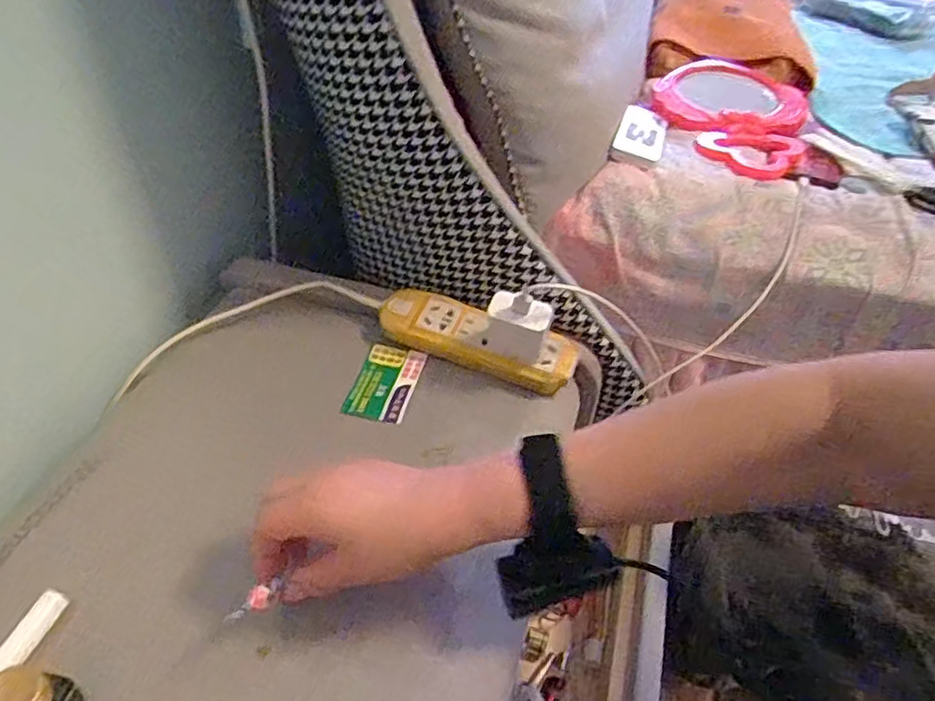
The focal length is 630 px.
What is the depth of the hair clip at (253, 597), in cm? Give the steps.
Endpoints: (224, 621), (283, 578)
Actual size: about 4.2 cm
Apparent size = sqrt((283 - 224)^2 + (621 - 578)^2) = 73 px
Distance from the camera = focal length * actual size / apparent size = 630 * 4.2 / 73 = 36.2 cm
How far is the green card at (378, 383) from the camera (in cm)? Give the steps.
Endpoints: (398, 348), (368, 419)
Actual size: about 6.9 cm
Apparent size = sqrt((398 - 368)^2 + (419 - 348)^2) = 77 px
Distance from the camera = focal length * actual size / apparent size = 630 * 6.9 / 77 = 56.5 cm
